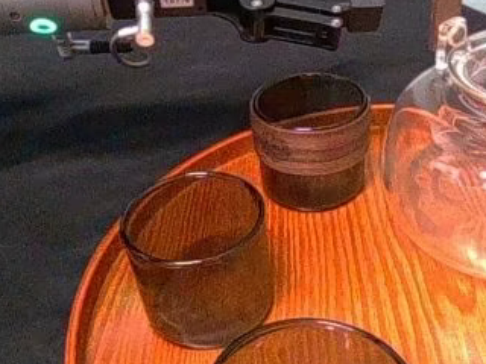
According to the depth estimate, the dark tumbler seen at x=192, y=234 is 0.32 m from the camera.
